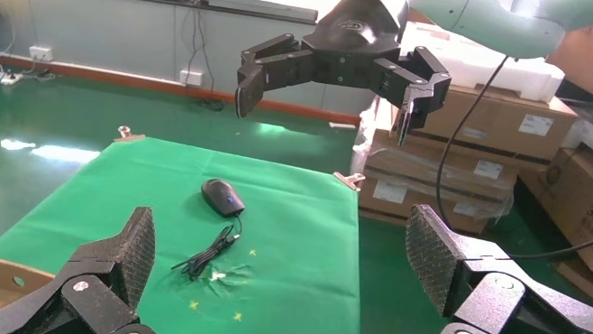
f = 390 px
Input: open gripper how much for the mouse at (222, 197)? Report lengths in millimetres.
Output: Around 62 millimetres across.
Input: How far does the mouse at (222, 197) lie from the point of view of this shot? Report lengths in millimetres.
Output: Around 774 millimetres.
